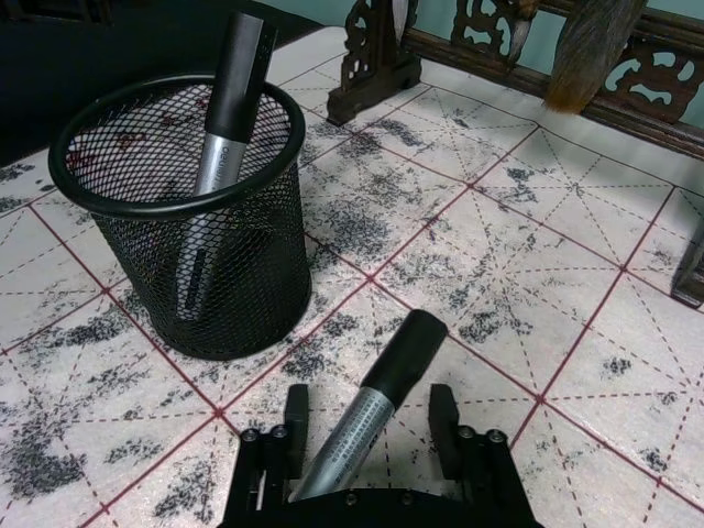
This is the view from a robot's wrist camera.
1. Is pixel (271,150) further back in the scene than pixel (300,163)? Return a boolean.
False
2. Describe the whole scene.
A white surface printed with a red grid, dashed lines and dark ink-like speckles is seen from above a black gripper. A round black mesh cup and dark-capped markers are in view. Along the back stands a dark carved wooden rack with brushes hanging from it.
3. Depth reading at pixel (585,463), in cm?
17.3 centimeters
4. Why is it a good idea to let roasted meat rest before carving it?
Resting lets the juices settle back into the meat, so less of them run out when it is cut.
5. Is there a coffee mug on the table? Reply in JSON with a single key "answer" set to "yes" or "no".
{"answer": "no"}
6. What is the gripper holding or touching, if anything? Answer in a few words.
A black and silver marker.
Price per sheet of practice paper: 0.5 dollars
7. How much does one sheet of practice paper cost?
One sheet of practice paper costs 0.5 dollars.
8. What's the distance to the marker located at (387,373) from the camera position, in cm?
18.3 centimeters
